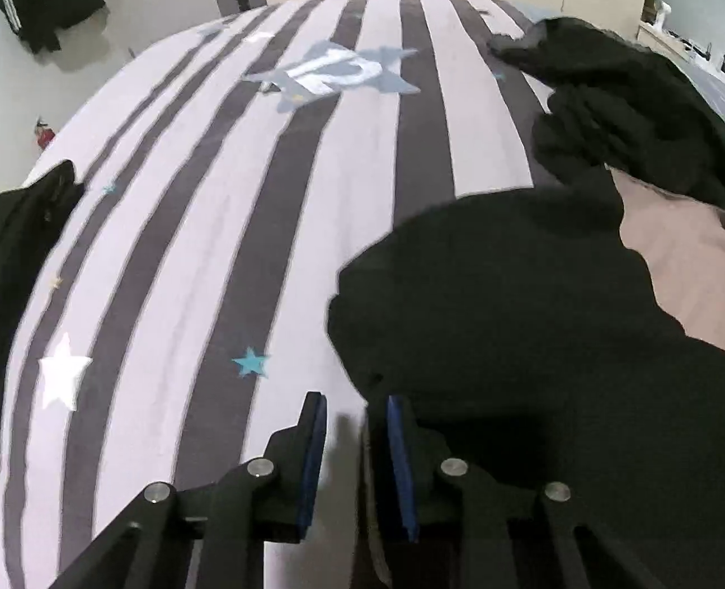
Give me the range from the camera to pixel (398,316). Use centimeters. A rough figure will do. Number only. 18
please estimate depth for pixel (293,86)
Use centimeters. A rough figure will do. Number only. 32
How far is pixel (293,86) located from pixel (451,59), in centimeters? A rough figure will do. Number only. 19
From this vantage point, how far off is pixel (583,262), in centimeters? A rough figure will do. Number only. 18
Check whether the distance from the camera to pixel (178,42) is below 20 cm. no
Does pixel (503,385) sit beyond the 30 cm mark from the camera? no
